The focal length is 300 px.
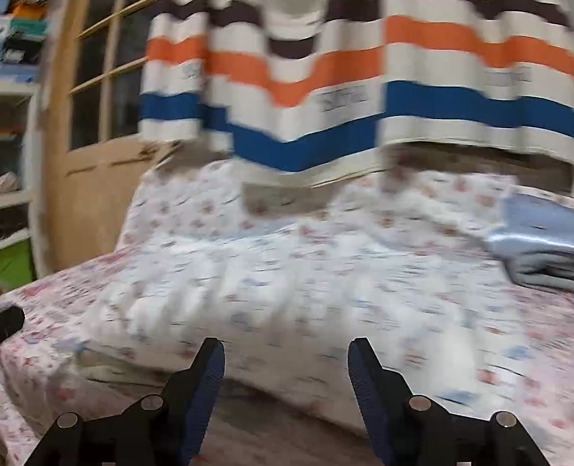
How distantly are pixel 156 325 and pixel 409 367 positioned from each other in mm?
199

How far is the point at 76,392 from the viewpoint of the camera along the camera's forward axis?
0.469 ft

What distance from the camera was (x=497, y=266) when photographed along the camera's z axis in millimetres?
359

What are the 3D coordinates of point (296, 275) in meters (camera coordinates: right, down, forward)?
(0.011, 0.050, 0.349)

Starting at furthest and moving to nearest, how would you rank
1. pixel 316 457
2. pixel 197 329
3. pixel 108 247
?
1. pixel 108 247
2. pixel 197 329
3. pixel 316 457

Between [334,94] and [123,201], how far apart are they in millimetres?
839

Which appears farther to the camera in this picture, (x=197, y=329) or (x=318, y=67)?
(x=318, y=67)

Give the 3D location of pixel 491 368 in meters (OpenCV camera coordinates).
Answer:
(0.140, 0.088, 0.155)

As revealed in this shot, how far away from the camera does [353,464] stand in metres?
0.11

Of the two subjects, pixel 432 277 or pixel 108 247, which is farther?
pixel 108 247

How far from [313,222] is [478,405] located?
51.0 cm

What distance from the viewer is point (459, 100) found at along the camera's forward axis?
1.465 ft

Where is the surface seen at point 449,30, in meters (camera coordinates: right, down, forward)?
(0.300, -0.393, 0.416)

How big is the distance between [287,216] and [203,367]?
0.55 m

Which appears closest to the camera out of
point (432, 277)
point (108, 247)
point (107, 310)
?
point (107, 310)

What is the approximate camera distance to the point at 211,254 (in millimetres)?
431

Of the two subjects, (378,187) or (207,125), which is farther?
(207,125)

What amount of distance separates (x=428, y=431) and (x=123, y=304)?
0.966 feet

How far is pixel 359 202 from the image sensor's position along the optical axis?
58.4 cm

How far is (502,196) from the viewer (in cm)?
49.8

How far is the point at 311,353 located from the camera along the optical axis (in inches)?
7.74

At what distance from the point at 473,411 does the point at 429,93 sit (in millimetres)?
507

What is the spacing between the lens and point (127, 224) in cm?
68.2
